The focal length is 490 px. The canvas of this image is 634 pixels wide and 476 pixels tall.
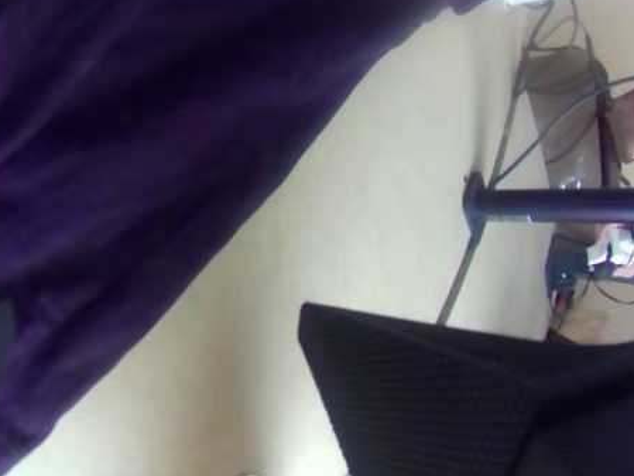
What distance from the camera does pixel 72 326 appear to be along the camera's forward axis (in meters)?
0.160

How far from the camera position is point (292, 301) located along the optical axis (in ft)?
0.853

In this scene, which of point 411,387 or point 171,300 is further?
point 171,300

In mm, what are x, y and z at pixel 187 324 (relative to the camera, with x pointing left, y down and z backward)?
(57, 39, -210)

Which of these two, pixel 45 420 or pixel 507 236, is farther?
pixel 507 236

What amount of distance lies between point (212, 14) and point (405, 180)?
0.184 m

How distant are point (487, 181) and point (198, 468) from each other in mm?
368

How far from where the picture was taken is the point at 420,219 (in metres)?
0.357

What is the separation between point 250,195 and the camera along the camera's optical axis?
0.714ft

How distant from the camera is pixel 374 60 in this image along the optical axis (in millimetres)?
282

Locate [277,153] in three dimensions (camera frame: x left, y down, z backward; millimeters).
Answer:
(18, -40, -231)

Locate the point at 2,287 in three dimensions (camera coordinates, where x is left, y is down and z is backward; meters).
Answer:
(0.106, 0.019, -0.142)

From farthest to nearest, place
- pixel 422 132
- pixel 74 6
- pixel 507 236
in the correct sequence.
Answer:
1. pixel 507 236
2. pixel 422 132
3. pixel 74 6

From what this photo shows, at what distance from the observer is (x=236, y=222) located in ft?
0.695

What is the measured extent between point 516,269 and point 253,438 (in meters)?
0.421

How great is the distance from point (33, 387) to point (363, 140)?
0.230 meters

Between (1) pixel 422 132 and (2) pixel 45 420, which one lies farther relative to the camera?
(1) pixel 422 132

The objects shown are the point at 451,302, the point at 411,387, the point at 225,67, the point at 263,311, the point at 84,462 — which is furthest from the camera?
the point at 451,302

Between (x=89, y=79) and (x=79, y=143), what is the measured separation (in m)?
0.027

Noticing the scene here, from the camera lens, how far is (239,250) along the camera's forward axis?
22.9 centimetres

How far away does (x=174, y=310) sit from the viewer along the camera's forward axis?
0.672 feet

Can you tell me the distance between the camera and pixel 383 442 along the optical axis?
8.5cm

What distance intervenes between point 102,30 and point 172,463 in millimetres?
198
